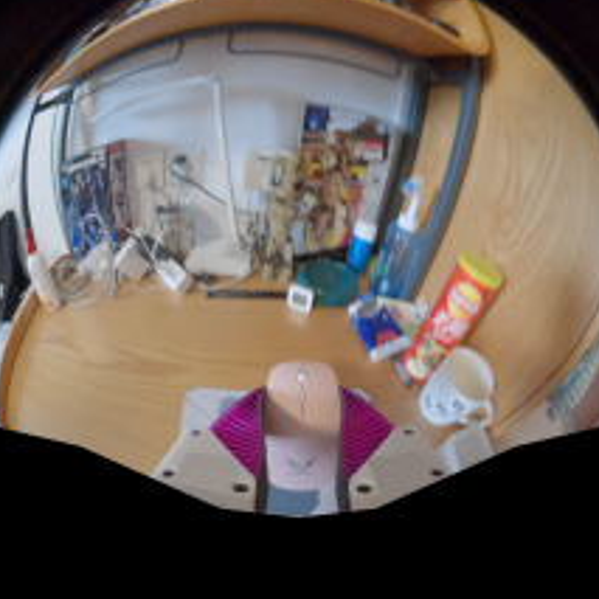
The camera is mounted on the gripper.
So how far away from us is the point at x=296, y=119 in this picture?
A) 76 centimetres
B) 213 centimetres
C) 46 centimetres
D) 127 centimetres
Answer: C
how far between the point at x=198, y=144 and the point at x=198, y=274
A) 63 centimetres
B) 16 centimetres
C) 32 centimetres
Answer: C
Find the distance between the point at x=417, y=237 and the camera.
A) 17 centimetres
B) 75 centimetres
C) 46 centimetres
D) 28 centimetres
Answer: C
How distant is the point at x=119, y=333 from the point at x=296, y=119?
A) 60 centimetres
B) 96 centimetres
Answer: A
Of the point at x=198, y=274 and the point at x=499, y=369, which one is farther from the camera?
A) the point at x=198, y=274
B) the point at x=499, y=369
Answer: A
